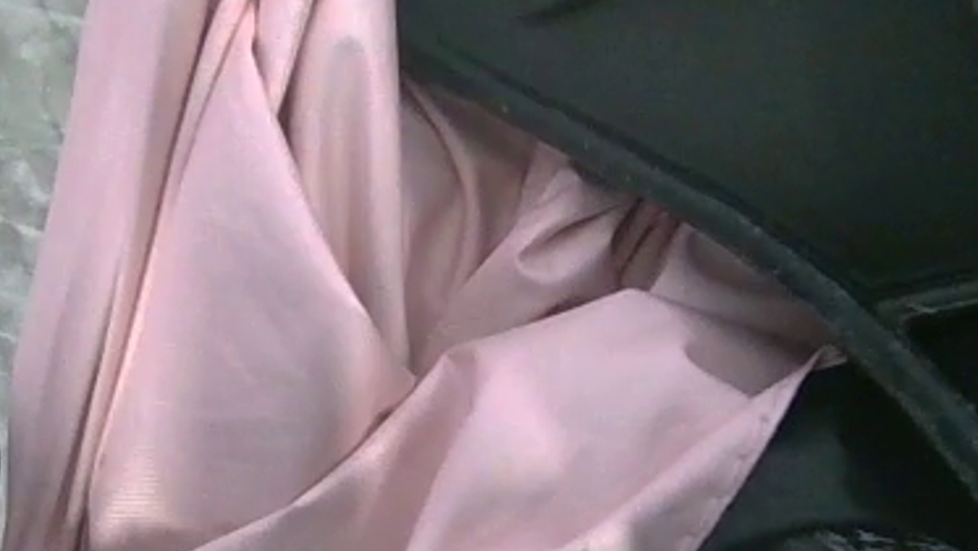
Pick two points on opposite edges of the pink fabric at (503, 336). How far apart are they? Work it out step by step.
Physical size: about 8.2 cm
Endpoints: (45, 243), (788, 395)
Size in the image = sqrt((788 - 45)^2 + (395 - 243)^2) = 758 px
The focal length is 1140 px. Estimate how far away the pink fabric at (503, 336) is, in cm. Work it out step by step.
Depth = focal length * physical size / size in the image = 1140 * 8.2 / 758 = 12.3 cm
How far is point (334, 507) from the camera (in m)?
0.12
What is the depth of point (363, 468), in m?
0.12
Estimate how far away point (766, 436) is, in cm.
10.7
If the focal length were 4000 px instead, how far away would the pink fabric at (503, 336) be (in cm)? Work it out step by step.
Depth = focal length * physical size / size in the image = 4000 * 8.2 / 758 = 43.3 cm
